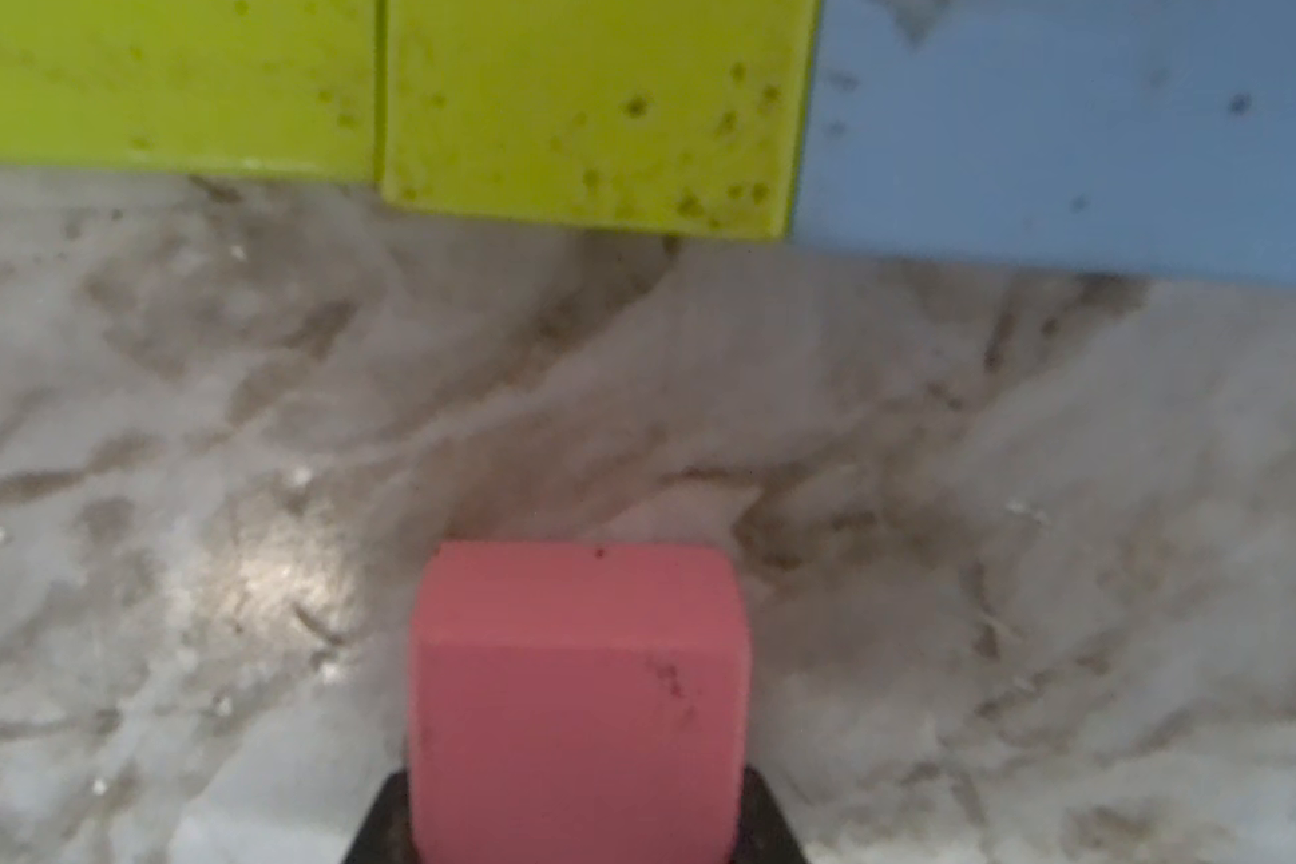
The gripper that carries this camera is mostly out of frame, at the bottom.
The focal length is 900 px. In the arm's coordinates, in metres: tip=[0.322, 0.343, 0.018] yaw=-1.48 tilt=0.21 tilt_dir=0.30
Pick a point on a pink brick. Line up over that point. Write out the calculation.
Pink brick: pixel (577, 734)
Going straight down, the gripper lands at: (582, 821)
Offset right in the image ~ 0.000 m
Offset up in the image ~ 0.023 m
Image right, in the arm's axes = (cos(yaw), sin(yaw)) = (cos(-1.48), sin(-1.48)) = (0.091, -0.996)
Image up, in the arm's axes = (-sin(yaw), cos(yaw)) = (0.996, 0.091)
Move = offset right * image right + offset up * image up = 0.000 * (0.091, -0.996) + 0.023 * (0.996, 0.091) = (0.023, 0.002) m
Goal = tip + move = (0.322, 0.343) + (0.023, 0.002) = (0.345, 0.345) m
Length of the move = sqrt(0.023**2 + 0.002**2) = 0.023 m
Lined up already (within 0.02 m)? 0.023 >= 0.02, so no
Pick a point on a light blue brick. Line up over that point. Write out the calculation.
Light blue brick: pixel (1255, 54)
Going straight down, the gripper lands at: (582, 821)
Offset right in the image ~ 0.046 m
Offset up in the image ~ 0.073 m
Image right, in the arm's axes = (cos(yaw), sin(yaw)) = (cos(-1.48), sin(-1.48)) = (0.091, -0.996)
Image up, in the arm's axes = (-sin(yaw), cos(yaw)) = (0.996, 0.091)
Move = offset right * image right + offset up * image up = 0.046 * (0.091, -0.996) + 0.073 * (0.996, 0.091) = (0.077, -0.039) m
Goal = tip + move = (0.322, 0.343) + (0.077, -0.039) = (0.399, 0.304) m
Length of the move = sqrt(0.077**2 + (-0.039)**2) = 0.086 m
Lined up already (within 0.02 m)? 0.086 >= 0.02, so no
